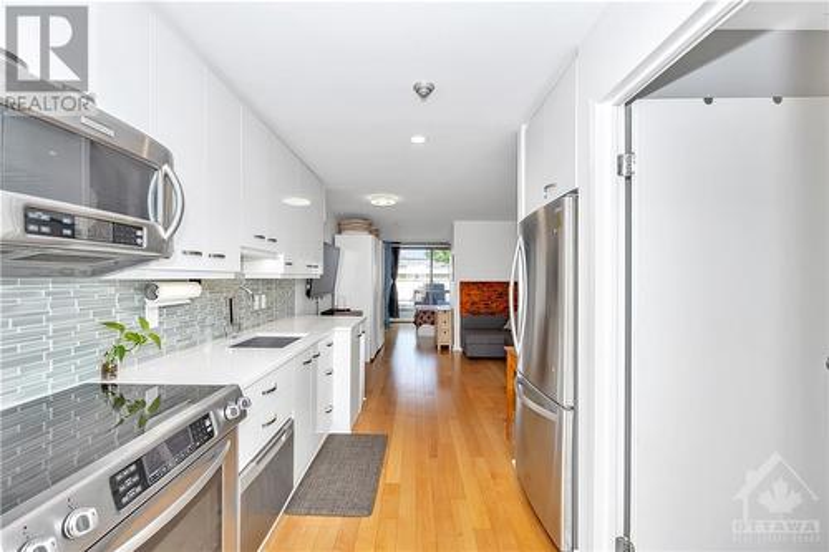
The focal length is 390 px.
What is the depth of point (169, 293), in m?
1.920
